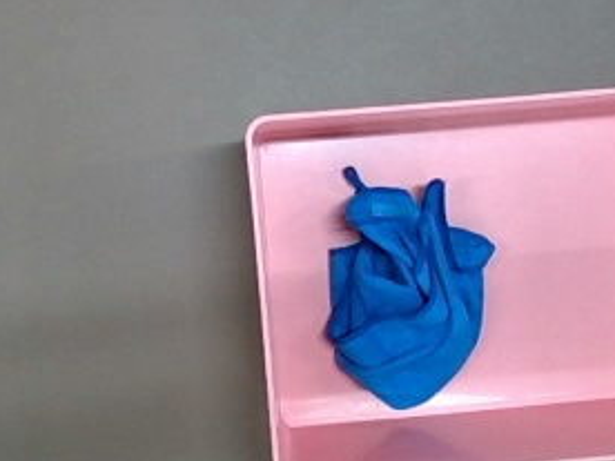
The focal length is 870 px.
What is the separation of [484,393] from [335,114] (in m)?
0.256

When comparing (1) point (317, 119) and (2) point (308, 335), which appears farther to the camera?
(2) point (308, 335)

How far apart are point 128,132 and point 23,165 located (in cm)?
8.1

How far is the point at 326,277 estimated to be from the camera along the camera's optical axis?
0.647m

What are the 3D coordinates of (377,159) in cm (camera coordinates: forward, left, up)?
(64.4, -5.1, 5.3)

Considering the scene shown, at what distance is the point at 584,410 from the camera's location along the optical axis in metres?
0.653

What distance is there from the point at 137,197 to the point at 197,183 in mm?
45

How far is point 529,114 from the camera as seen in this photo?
646mm

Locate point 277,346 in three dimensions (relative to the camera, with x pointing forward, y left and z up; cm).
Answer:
(64.8, 2.4, -8.6)

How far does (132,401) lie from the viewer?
25.23 inches

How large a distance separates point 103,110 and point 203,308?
0.164 m

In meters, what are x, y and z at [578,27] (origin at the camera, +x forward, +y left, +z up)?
(0.650, -0.199, 0.150)

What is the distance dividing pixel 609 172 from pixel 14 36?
451 millimetres

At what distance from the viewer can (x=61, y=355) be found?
0.633 m

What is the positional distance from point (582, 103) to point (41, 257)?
1.319 ft

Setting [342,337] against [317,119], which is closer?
[317,119]

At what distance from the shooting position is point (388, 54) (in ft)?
2.095

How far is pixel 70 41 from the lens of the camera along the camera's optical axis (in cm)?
61.6

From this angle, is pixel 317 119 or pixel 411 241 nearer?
pixel 317 119

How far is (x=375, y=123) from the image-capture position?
0.621m

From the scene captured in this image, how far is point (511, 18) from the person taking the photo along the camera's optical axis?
2.115 ft

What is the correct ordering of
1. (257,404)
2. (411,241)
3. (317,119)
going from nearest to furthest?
(317,119) → (411,241) → (257,404)

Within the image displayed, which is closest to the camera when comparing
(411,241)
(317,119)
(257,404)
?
(317,119)
